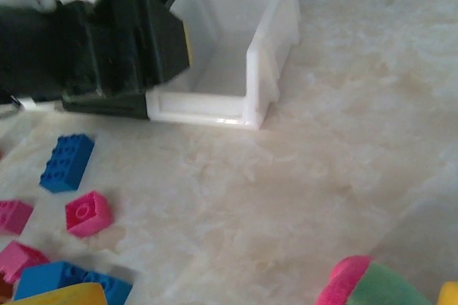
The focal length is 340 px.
### When packing items in order from the camera's right side to its left side, would the gripper be packed after the blue brick at <66, 166>?
no

### For an arm entering from the right edge of the camera's view, which of the pink brick at <18, 256> or the magenta-pink lego at <88, 215> is first in line?
the magenta-pink lego

### Which direction word would guide someone correctly about where the pink brick at <18, 256> is relative to the magenta-pink lego at <88, 215>, right or left?
left

### Of two statements, 'the blue brick at <66, 166> is left of the centre' and 'the blue brick at <66, 166> is right of the centre', which is true, the second or the first?
the first

